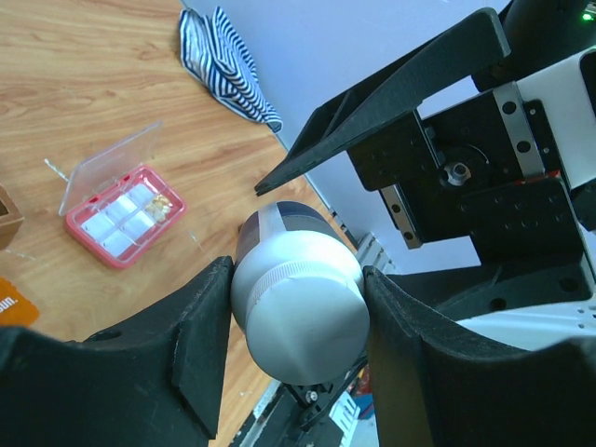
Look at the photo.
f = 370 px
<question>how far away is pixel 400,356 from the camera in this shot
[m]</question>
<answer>0.082 m</answer>
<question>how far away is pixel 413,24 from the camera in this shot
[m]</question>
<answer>0.582 m</answer>
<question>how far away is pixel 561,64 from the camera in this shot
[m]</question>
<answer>0.158 m</answer>
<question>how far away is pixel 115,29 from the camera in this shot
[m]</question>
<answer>0.473 m</answer>
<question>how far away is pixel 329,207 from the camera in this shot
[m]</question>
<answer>0.738 m</answer>
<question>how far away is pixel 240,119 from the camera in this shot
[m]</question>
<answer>0.590 m</answer>
